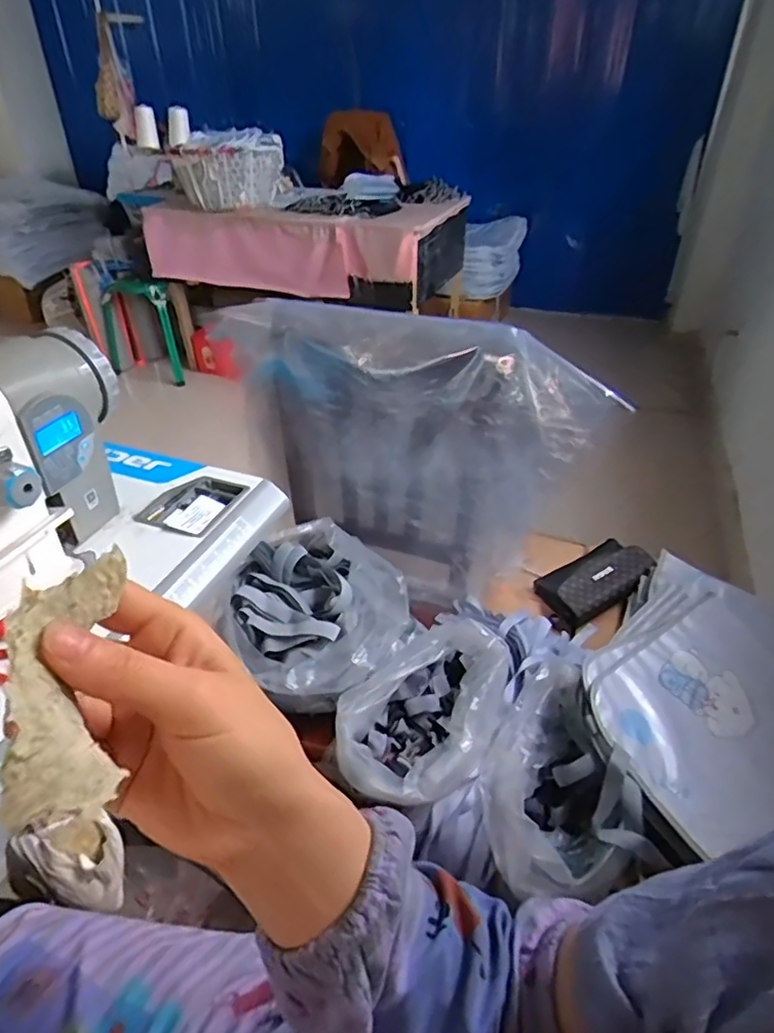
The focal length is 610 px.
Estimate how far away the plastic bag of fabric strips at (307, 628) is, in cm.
91.9
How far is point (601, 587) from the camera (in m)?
1.121
